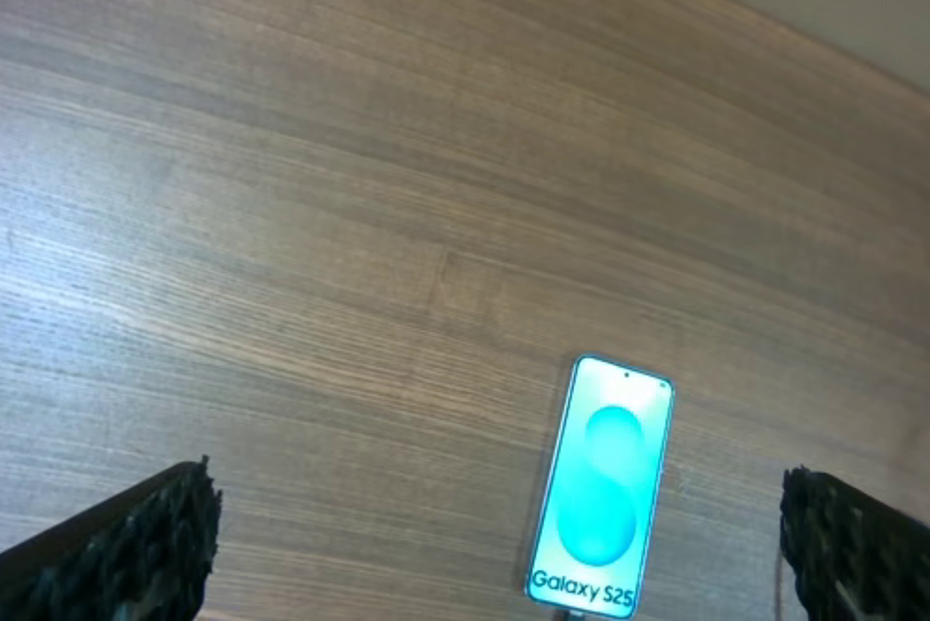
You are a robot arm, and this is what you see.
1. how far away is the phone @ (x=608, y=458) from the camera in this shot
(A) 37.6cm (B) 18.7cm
A
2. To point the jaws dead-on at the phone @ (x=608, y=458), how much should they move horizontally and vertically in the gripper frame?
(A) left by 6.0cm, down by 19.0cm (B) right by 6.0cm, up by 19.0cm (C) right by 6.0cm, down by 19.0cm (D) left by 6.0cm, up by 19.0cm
C
